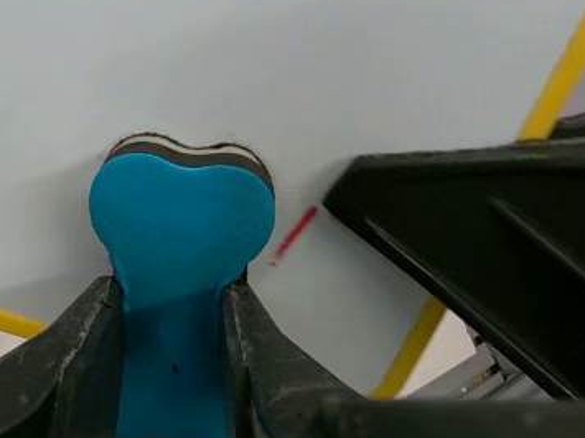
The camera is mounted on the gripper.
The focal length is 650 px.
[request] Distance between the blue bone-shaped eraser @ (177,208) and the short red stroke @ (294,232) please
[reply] 3.3 centimeters
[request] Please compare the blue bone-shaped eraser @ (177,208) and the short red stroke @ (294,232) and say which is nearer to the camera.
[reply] the blue bone-shaped eraser
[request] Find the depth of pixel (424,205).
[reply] 14.5 centimeters
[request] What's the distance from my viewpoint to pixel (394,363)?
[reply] 16.8 centimeters
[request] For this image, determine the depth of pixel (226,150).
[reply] 13.6 centimeters
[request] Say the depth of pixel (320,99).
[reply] 14.0 centimeters
